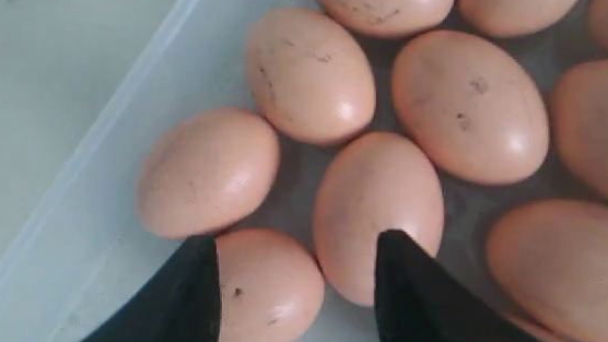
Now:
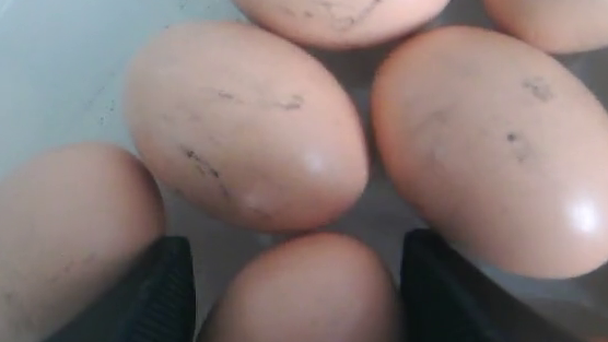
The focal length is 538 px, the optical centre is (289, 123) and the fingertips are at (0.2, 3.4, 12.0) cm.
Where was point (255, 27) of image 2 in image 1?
[323, 15]
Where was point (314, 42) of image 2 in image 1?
[356, 29]
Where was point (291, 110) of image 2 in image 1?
[321, 62]
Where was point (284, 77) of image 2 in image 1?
[326, 42]
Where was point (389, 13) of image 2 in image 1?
[404, 19]
